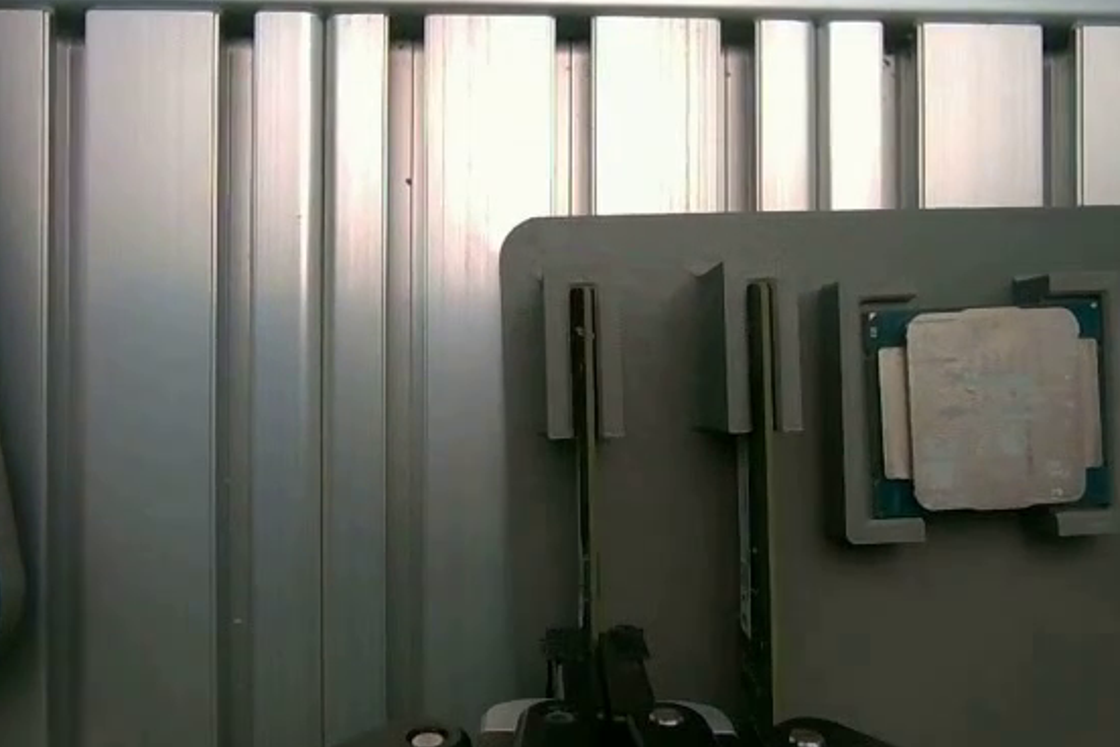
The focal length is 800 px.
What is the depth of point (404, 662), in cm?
18.8
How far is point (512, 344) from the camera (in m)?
0.185
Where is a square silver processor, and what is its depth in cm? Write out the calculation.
Position in the image: (1003, 429)
Opposite edges: (999, 309), (1007, 508)
Size in pixels = √((1007 − 999)² + (508 − 309)²) = 199 px
Real size ≈ 4.3 cm
Distance = focal length × real size / size in pixels = 800 × 4.3 / 199 = 17.3 cm
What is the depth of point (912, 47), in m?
0.197
